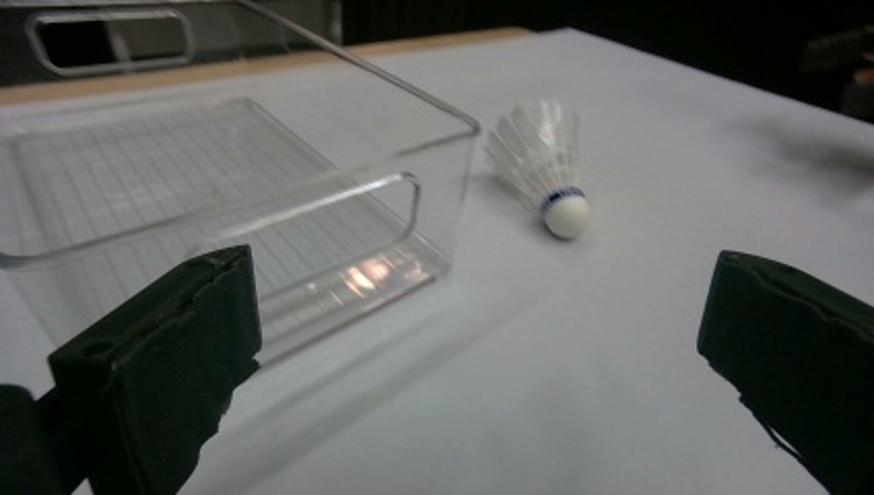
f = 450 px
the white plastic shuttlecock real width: 2.0 inches
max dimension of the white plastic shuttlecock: 2.8 inches
